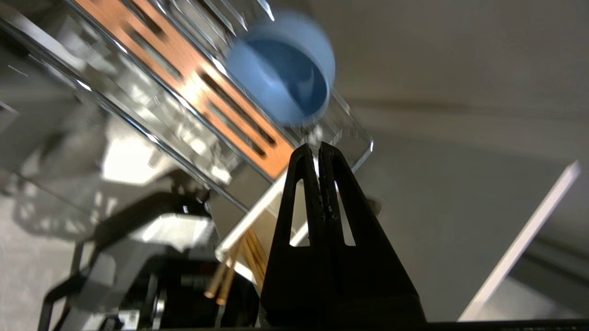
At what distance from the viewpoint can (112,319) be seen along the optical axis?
625 mm

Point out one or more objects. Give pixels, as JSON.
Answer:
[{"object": "bowl", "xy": [283, 69]}, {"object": "chopsticks", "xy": [230, 271]}]
